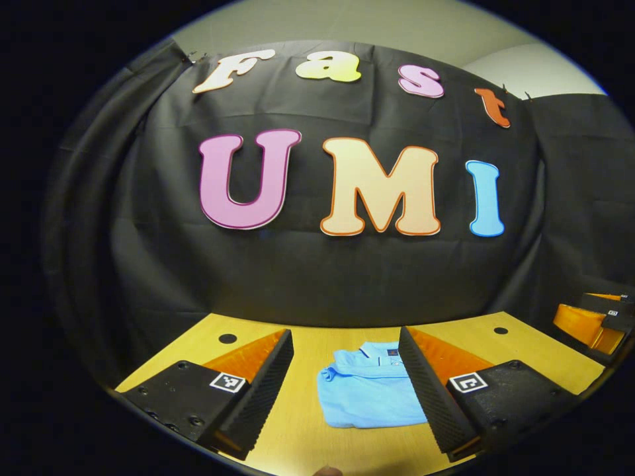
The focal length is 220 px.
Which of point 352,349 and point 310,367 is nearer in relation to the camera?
point 310,367

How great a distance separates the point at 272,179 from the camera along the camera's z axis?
52.0 centimetres

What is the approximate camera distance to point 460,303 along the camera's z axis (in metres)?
0.536

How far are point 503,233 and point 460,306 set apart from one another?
0.313 metres

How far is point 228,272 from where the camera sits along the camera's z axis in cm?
57.0

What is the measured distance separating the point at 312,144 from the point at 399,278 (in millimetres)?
482

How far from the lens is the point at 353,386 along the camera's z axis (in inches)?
11.96

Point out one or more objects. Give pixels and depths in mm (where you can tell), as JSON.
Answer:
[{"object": "table", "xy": [515, 340]}, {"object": "shirt", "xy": [370, 397], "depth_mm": 264}]

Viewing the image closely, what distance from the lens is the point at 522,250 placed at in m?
0.486

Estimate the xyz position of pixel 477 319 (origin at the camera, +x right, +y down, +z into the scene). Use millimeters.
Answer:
(520, 314, 501)

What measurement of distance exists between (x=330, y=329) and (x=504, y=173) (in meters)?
0.815

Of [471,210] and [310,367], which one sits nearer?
[310,367]

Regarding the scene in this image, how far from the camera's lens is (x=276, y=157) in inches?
20.12

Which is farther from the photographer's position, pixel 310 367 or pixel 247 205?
pixel 247 205

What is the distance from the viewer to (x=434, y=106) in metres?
0.511

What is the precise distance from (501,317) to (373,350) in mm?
501

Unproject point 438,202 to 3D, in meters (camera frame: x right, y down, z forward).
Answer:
(0.331, -0.114, 0.507)

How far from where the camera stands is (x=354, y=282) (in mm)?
550
